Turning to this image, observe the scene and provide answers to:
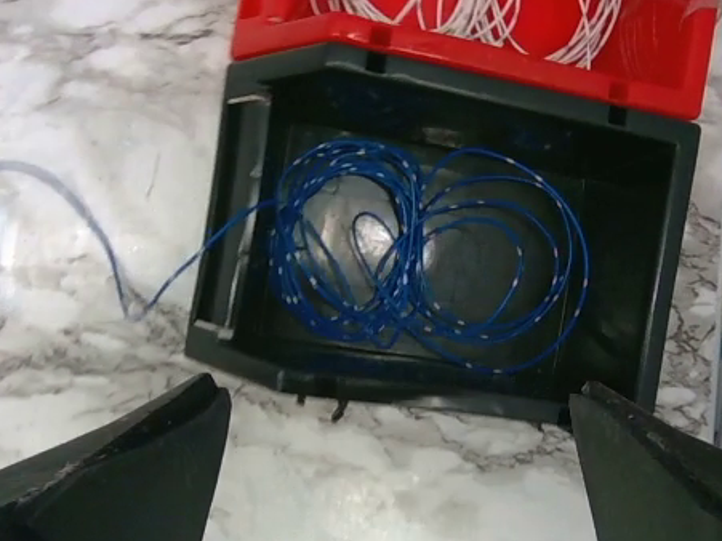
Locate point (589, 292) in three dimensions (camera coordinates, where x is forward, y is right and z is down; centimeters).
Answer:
(27.2, 10.2, 1.0)

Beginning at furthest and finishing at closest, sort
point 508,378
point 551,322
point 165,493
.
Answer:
point 551,322
point 508,378
point 165,493

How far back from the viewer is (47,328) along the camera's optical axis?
0.936ft

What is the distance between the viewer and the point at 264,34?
0.811ft

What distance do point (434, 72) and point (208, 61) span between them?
0.12m

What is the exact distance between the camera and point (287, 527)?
291 mm

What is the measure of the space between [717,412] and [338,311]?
0.21m

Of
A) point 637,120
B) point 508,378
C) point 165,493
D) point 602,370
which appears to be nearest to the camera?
point 165,493

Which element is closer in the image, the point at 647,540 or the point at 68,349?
the point at 647,540

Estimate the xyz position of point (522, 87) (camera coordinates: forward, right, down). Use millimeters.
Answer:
(223, 58, -65)

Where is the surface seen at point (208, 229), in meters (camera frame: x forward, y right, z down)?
(0.258, -0.060, -0.016)

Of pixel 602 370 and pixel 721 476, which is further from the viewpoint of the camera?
pixel 602 370

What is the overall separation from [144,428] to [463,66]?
0.538 ft

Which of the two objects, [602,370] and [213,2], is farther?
[213,2]

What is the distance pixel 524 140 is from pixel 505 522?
0.604 feet

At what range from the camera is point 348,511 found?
0.963 ft

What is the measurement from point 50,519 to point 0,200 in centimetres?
24.2

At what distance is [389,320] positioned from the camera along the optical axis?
28.6cm

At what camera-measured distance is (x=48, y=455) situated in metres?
0.10

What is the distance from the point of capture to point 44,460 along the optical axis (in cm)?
9.9

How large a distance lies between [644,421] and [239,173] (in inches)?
7.50

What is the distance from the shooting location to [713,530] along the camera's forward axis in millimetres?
71

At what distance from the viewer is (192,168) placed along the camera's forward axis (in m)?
0.29
